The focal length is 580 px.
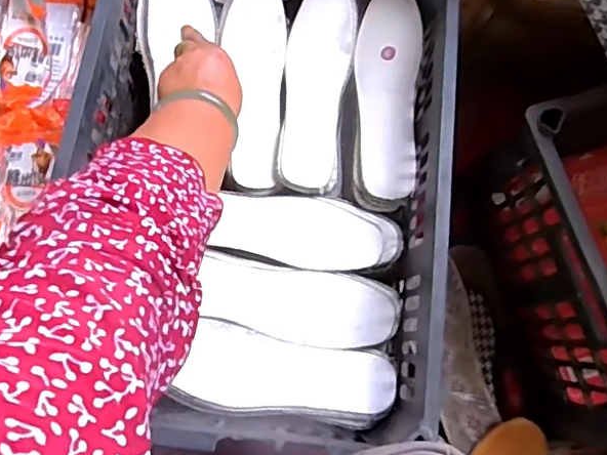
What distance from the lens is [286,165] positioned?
1.907 feet

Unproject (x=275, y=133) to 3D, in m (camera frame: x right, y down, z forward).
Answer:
(-0.030, -0.100, 0.602)

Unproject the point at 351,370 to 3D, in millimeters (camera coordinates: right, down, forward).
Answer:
(43, 130, 556)

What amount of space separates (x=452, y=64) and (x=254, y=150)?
0.702 ft

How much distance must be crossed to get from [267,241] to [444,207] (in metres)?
0.177

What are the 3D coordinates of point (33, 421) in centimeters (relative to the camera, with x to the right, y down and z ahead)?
(-7.8, 5.5, 17.3)

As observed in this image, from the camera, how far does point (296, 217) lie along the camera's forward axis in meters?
0.589

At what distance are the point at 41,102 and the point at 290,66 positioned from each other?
1.152ft

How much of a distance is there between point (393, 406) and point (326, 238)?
0.546 ft

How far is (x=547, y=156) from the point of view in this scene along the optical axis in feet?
1.752

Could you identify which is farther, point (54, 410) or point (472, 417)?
point (472, 417)

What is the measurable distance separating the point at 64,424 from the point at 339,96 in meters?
0.483

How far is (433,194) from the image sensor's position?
527 millimetres

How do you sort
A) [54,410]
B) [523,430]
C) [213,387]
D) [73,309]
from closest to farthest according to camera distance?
[54,410], [73,309], [213,387], [523,430]

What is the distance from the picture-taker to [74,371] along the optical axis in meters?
0.198

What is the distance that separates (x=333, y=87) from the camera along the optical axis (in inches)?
23.91

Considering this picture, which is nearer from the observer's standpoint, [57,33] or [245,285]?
[245,285]

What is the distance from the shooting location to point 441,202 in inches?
20.28

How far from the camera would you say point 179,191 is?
357 millimetres

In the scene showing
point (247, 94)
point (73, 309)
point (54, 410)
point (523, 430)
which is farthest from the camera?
point (523, 430)

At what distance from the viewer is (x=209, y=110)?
0.479 m

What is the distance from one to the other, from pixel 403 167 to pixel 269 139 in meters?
0.141

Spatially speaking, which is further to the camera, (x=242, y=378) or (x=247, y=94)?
(x=247, y=94)
